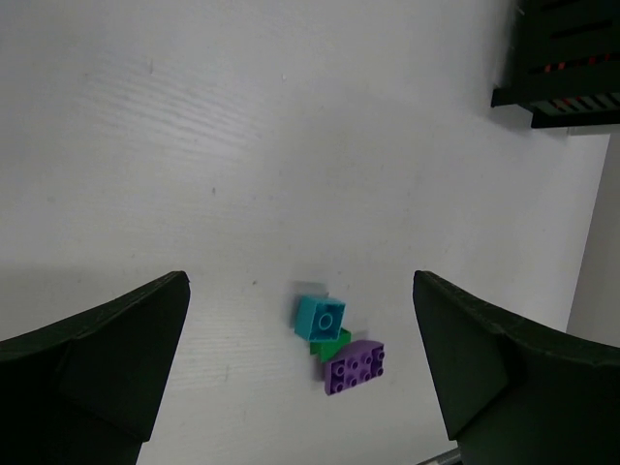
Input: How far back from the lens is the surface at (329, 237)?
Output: about 314 millimeters
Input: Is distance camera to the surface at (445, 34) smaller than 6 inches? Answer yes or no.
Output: no
